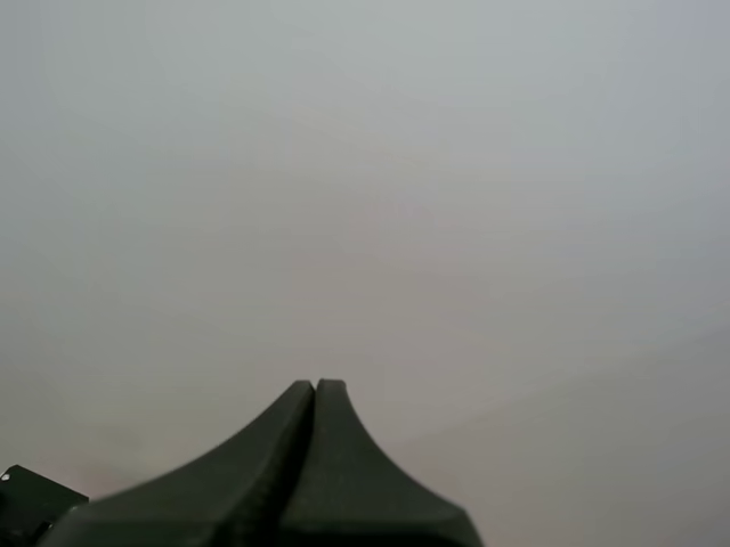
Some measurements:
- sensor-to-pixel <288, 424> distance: 8.5cm
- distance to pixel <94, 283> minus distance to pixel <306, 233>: 7.1cm
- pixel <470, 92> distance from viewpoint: 34.2cm
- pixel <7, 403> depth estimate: 59.4cm
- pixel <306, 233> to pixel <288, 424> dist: 33.1cm
